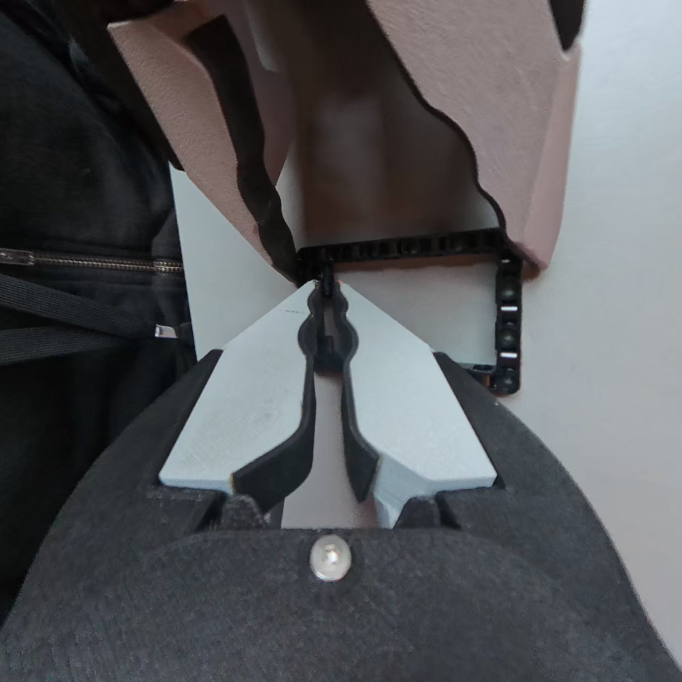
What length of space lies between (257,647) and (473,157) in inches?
3.92

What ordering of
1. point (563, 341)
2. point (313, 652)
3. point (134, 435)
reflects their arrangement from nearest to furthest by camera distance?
point (313, 652) < point (134, 435) < point (563, 341)

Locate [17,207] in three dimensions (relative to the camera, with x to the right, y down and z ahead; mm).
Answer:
(-168, -70, 169)

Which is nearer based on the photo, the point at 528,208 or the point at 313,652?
the point at 313,652

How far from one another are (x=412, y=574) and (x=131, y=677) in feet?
0.116

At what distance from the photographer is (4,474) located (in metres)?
0.176

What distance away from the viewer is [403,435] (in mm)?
75

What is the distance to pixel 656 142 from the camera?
0.096m

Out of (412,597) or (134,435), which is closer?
(412,597)

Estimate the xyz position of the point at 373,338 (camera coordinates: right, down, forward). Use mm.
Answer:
(9, -1, 102)

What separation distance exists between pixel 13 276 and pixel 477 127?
223mm

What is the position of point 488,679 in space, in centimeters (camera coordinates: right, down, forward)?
(1.7, 3.8, 4.3)

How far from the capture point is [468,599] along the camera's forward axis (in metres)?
0.049

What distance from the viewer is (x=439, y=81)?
0.068 metres

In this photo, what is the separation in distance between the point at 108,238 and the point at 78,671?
0.730 feet

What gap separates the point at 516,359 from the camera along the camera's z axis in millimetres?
120

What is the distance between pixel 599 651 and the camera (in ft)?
0.149

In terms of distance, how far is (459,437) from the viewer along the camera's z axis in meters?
0.075

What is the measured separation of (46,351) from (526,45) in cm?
21.8

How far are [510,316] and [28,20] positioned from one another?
0.268m

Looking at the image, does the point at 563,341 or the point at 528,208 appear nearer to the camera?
the point at 528,208

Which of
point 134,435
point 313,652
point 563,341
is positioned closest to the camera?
point 313,652

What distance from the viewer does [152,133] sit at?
0.100 m
